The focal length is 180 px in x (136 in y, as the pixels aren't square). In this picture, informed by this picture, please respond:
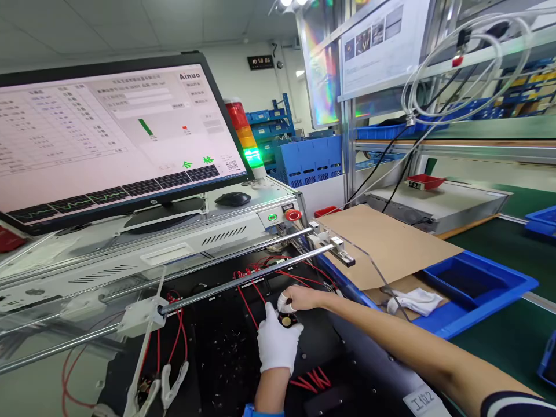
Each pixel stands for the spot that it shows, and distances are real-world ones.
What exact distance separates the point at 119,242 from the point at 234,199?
27.0cm

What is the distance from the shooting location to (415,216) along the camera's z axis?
2.557ft

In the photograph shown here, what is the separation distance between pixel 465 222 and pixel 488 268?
0.360 m

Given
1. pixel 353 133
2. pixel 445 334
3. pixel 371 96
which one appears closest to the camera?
pixel 445 334

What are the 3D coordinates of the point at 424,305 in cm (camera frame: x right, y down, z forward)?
(36.8, 32.3, 43.8)

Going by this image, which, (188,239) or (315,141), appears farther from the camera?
(315,141)

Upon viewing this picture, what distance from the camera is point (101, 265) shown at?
36.3 centimetres

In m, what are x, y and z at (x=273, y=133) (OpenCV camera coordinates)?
(-0.084, -1.867, 3.489)

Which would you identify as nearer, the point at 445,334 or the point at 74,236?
the point at 445,334

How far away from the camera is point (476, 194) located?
31.60 inches

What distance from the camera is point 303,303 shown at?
37.9cm

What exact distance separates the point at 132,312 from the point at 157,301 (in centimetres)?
3.6

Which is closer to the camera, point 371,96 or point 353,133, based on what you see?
point 353,133

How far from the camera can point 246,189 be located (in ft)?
1.863

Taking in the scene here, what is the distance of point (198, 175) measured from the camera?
1.456ft

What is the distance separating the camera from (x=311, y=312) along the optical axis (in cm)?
43.8

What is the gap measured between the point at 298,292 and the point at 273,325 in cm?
9.2

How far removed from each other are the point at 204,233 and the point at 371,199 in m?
0.931

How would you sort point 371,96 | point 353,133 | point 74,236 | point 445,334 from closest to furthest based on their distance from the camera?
point 445,334 → point 74,236 → point 353,133 → point 371,96

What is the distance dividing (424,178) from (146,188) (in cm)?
123.1

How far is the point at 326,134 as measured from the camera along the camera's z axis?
0.889 m

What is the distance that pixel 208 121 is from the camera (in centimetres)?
38.5

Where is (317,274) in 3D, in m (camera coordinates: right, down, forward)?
(0.149, 0.328, 0.672)
